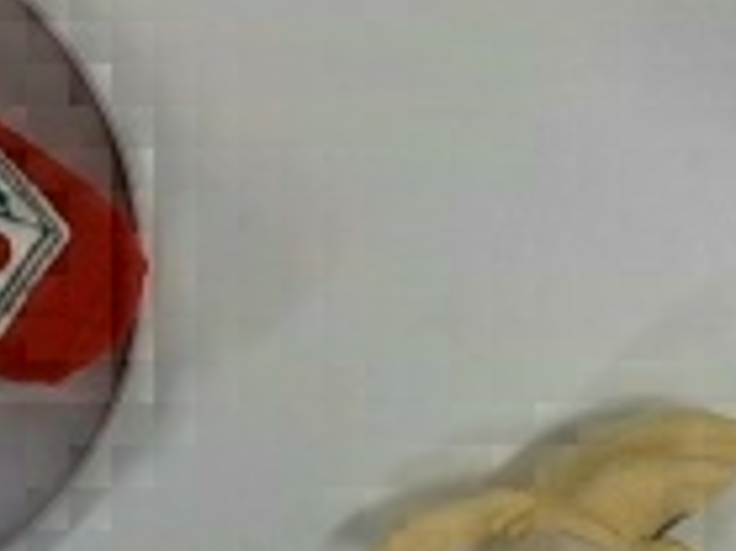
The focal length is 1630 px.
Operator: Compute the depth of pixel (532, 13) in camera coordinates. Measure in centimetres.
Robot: 58.0
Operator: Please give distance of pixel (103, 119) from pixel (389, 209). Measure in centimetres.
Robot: 10.4
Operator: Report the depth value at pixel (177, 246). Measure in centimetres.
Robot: 56.5
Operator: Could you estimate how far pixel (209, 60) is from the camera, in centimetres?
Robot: 56.9
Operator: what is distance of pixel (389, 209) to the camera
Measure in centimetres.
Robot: 57.0
